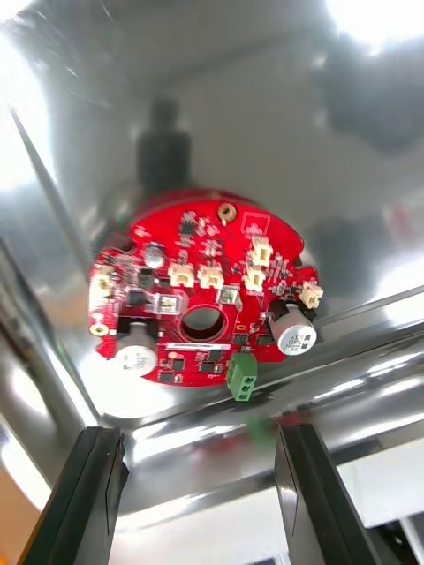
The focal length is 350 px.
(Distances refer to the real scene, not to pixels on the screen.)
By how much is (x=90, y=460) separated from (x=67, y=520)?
17 millimetres

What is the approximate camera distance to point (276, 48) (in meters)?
0.12

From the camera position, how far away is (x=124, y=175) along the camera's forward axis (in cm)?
13.0

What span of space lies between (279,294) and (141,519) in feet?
0.38

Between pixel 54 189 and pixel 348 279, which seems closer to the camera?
pixel 54 189

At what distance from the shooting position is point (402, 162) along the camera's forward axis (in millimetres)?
139

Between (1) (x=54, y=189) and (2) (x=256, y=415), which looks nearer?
(1) (x=54, y=189)

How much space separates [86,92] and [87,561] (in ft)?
0.43

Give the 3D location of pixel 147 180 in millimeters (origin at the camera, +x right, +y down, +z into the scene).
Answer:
(-21, -36, 132)

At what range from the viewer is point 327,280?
0.15 m

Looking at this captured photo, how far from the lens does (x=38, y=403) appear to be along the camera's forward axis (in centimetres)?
14.6

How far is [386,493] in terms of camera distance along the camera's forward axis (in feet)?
0.70

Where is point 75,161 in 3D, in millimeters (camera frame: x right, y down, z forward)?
(-47, -41, 127)

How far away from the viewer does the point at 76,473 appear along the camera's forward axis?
83 millimetres

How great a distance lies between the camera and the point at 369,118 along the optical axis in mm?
132

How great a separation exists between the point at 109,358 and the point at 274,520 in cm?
15.2

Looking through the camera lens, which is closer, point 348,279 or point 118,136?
point 118,136
